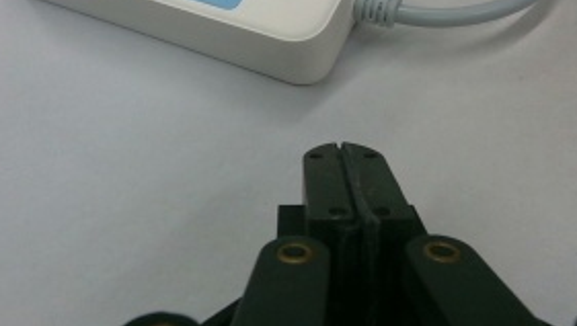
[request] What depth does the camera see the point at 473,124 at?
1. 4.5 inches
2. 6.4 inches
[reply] 2
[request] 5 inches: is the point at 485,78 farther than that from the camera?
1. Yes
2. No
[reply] 1
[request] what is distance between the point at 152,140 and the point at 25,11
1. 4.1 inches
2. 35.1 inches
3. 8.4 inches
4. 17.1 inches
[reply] 1
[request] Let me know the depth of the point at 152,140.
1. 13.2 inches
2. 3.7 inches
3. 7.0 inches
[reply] 3
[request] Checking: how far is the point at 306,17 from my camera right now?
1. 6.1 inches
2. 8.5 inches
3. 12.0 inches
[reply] 1
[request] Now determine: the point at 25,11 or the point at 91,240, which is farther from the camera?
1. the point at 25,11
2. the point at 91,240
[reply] 1
